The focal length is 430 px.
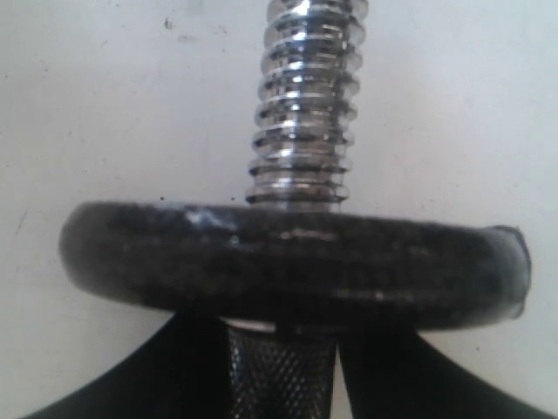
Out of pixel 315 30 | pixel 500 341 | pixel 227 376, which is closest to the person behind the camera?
pixel 227 376

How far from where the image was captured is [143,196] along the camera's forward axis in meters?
0.139

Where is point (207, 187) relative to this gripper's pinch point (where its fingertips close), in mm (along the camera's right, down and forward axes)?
(-25, -33, 20)

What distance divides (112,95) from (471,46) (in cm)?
12.0

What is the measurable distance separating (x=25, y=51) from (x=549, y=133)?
17.5 cm

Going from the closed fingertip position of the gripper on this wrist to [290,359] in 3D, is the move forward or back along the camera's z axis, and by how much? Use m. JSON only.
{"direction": "back", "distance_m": 0.042}

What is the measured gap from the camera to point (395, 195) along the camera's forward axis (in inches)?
5.51

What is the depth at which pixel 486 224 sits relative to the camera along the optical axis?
5.46 inches

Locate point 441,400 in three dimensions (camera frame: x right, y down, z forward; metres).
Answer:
(0.023, 0.030, 0.062)

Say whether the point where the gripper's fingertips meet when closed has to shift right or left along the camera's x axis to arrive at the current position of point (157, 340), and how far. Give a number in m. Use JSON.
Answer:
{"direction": "left", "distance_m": 0.024}

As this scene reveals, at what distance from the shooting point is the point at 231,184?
0.459 ft

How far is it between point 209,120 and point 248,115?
13 mm

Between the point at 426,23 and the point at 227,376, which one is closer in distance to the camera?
the point at 227,376

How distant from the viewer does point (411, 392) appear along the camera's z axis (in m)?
0.065

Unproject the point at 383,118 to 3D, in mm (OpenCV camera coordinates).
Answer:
(35, -24, 142)

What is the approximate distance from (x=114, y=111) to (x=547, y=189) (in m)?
0.143

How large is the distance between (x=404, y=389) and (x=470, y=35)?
0.402 feet

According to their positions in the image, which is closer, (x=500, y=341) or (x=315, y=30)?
(x=315, y=30)

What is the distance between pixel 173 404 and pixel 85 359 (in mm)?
89

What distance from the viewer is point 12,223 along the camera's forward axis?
13.9cm

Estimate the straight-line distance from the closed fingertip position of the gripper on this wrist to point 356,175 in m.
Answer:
0.049

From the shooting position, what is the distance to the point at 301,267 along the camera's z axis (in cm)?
6.6

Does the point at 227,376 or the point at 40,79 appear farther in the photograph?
the point at 40,79

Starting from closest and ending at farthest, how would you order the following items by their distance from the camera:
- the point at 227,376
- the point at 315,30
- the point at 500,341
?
the point at 227,376 < the point at 315,30 < the point at 500,341

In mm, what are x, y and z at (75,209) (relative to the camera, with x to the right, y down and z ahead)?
(-64, 6, 136)

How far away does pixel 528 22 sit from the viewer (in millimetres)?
145

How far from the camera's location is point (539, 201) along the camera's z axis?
0.139 m
